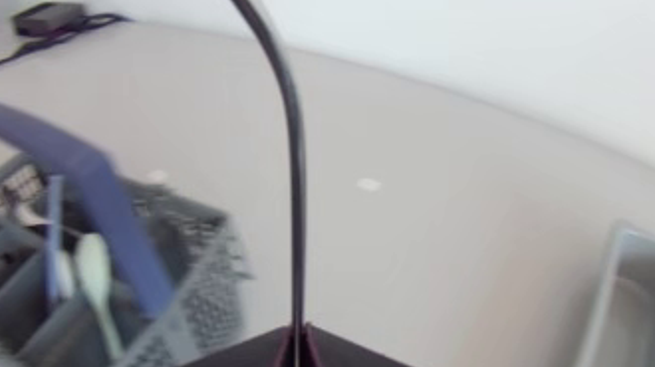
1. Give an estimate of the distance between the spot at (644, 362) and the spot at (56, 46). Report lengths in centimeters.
115.3 cm
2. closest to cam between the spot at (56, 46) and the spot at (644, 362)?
The spot at (644, 362)
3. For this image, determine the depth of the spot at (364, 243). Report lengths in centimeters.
41.1 cm
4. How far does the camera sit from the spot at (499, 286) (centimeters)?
37.2 cm
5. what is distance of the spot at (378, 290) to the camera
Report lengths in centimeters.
36.9 cm
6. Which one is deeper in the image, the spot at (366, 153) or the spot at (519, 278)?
The spot at (366, 153)
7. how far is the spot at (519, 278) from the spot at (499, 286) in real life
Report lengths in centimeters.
2.4 cm
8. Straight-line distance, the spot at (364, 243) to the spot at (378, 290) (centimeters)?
5.5 cm
